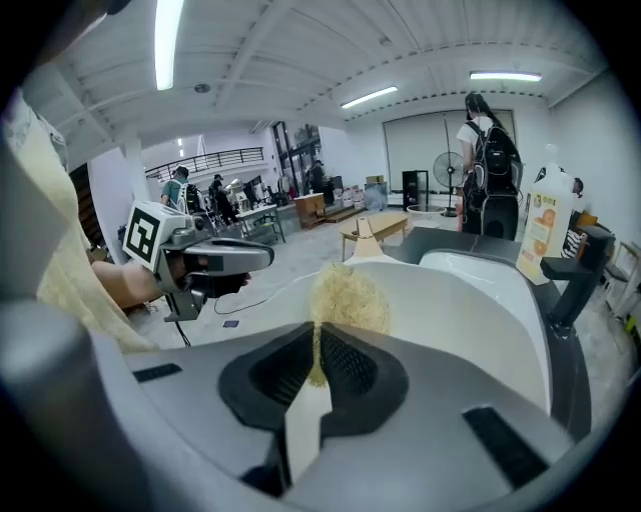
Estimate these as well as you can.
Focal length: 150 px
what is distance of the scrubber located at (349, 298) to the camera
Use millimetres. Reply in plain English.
The scrubber located at (349, 298) lies at roughly 121 millimetres from the camera.
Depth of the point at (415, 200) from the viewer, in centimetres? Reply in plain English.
In this image, the depth of the point at (415, 200) is roughly 352.4 centimetres.
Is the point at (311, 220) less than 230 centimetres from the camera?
No
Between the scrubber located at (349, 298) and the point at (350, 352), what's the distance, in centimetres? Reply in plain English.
In the real scene, the scrubber located at (349, 298) and the point at (350, 352) are separated by 4.9 centimetres, point to point.
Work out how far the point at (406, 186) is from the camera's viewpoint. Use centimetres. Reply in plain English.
The distance from the camera to the point at (406, 186) is 354.5 centimetres.
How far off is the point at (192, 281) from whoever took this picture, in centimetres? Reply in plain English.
The estimated depth of the point at (192, 281) from the camera is 15.9 centimetres.
